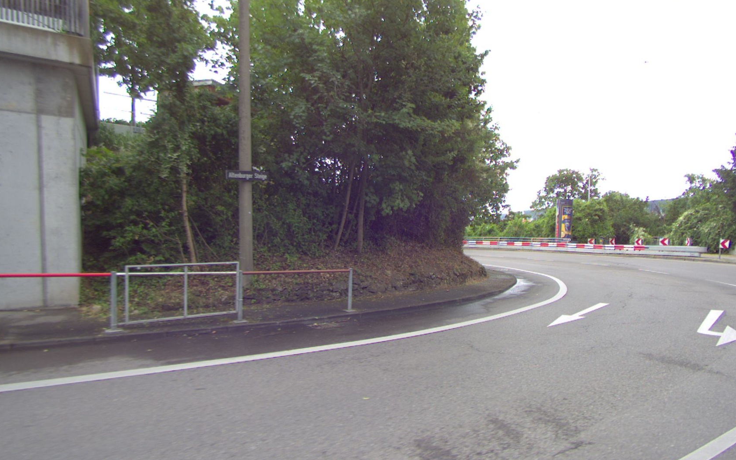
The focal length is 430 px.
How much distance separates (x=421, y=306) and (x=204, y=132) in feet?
21.3

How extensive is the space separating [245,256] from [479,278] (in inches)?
416

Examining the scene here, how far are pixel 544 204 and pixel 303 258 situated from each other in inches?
1865

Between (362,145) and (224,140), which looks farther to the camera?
(362,145)

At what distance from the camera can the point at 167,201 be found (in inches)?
380

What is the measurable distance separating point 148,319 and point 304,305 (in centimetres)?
321

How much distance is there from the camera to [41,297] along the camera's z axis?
7668 millimetres

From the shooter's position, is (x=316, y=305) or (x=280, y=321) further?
(x=316, y=305)

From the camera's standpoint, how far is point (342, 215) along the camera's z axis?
13.0 meters

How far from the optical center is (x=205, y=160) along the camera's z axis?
29.1ft

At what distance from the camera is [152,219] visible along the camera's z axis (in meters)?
10.6

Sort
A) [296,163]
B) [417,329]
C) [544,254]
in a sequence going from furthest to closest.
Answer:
[544,254] → [296,163] → [417,329]

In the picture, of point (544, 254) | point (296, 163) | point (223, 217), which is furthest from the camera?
point (544, 254)

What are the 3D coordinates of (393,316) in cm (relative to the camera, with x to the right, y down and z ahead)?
(54, 180, 919)

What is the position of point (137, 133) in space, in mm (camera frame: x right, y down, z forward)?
(-4451, -1792, 8200)

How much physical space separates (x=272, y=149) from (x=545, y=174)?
5473 cm

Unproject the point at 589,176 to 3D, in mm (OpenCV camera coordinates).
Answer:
(29164, -6758, 57787)

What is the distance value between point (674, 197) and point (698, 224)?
19.9 meters

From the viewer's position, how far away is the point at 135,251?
8979 mm

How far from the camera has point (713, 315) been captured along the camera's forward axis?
9.33 metres

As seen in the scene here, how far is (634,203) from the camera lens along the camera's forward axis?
5214cm

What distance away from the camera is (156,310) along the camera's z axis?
25.7ft

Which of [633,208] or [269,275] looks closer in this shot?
[269,275]
